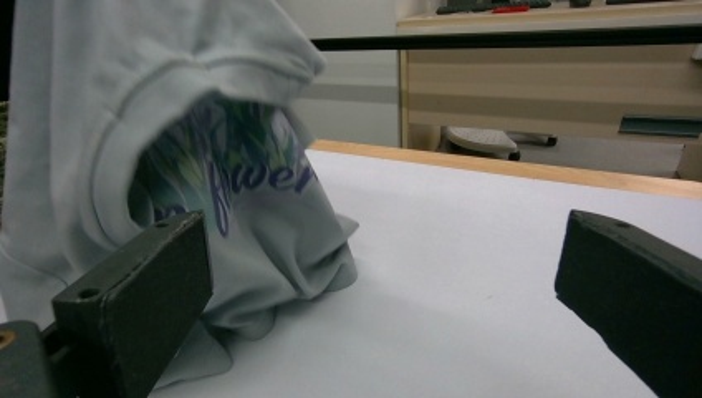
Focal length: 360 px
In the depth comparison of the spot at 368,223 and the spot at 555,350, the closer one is the spot at 555,350.
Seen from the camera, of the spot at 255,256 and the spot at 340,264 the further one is the spot at 340,264.
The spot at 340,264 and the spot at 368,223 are 4.0 in apart.
